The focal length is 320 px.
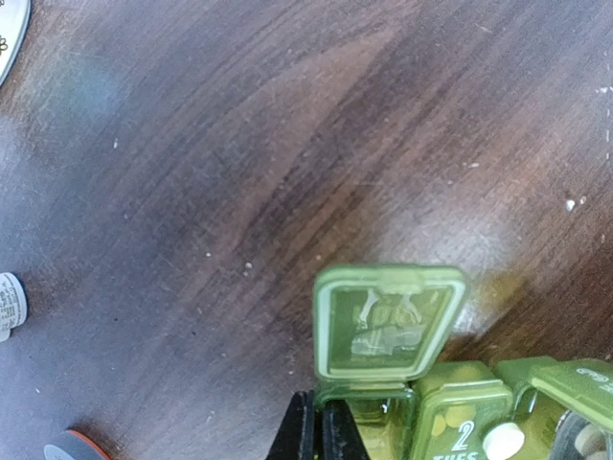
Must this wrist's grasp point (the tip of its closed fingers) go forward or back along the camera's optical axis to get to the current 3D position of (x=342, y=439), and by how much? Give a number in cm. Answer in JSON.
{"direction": "back", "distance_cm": 2.7}

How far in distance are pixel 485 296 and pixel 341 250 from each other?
0.163ft

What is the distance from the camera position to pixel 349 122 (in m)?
0.093

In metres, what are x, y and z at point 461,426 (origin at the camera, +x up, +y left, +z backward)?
(-0.053, -0.041, -0.074)

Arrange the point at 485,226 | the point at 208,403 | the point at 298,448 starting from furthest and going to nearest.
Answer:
the point at 208,403, the point at 485,226, the point at 298,448

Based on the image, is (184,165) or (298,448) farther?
(184,165)

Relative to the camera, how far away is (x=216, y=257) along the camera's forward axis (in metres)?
0.104

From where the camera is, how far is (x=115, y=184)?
10.6cm

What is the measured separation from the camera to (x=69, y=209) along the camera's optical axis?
111 millimetres

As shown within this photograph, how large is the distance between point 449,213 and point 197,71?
3.80 inches

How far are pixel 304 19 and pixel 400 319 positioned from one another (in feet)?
0.315

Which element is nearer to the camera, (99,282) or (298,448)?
(298,448)

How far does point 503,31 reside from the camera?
8.2cm

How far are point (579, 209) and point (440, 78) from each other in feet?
0.217

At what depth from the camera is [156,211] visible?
10.5 centimetres

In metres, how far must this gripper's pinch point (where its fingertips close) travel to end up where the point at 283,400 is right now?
0.020

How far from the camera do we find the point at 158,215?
4.13 inches

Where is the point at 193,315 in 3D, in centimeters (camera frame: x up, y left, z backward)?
(-2.7, 4.3, -10.8)

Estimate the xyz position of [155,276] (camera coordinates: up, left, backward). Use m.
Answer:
(-0.013, 0.058, -0.108)

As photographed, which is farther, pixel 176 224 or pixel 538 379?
pixel 176 224

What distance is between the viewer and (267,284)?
0.336 feet

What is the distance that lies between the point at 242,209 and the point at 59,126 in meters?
0.101

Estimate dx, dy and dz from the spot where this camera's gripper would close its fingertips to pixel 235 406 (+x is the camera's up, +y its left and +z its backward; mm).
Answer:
(-11, 32, -17)

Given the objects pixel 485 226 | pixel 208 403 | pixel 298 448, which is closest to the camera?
pixel 298 448

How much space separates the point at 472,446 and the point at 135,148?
0.150 m

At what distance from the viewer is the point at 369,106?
92mm

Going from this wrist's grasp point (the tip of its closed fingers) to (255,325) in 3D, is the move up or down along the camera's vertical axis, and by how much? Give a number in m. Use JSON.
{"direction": "up", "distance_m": 0.024}
